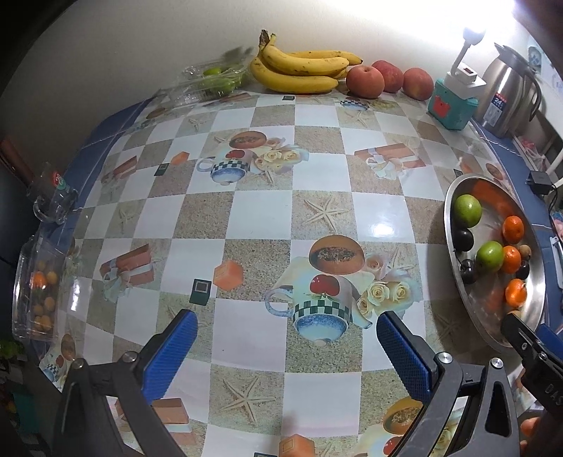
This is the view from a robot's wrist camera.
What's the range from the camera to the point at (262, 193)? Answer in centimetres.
23.6 centimetres

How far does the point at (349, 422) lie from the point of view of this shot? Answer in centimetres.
13.7 centimetres

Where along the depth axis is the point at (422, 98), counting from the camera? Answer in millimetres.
314 millimetres

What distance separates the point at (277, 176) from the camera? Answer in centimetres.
24.4 centimetres

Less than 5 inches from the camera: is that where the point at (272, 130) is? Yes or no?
No

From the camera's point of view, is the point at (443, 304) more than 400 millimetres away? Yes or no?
No

